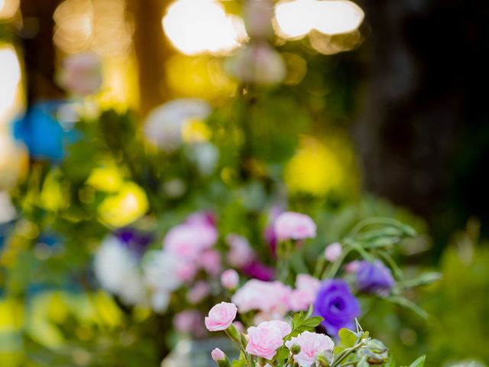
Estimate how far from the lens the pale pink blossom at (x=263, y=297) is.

~103.5 cm

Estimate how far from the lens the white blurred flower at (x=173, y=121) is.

~150.1 cm

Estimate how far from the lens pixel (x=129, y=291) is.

~140.5 cm

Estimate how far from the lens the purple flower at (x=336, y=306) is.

~101.0 cm

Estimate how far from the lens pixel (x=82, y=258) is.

~147.9 cm

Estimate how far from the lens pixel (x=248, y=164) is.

~148.5 cm

